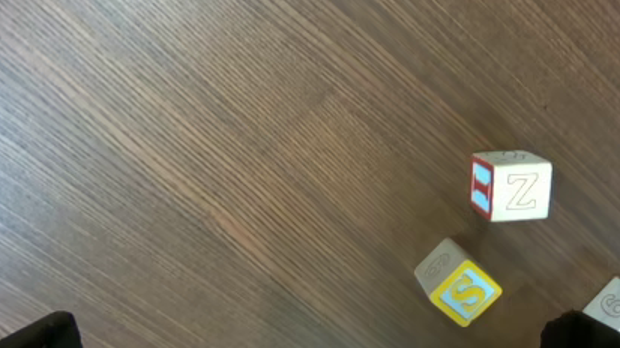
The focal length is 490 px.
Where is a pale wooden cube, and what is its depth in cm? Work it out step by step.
Position in the image: (511, 180)
Edges: (472, 186), (550, 186)
Size in the image = 550 - 472 = 78 px
Actual size ≈ 3.8 cm
Distance from the camera = focal length · actual size / size in the image = 490 · 3.8 / 78 = 23.9 cm
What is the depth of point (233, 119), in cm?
25.4
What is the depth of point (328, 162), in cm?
26.4
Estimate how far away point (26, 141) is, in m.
0.25
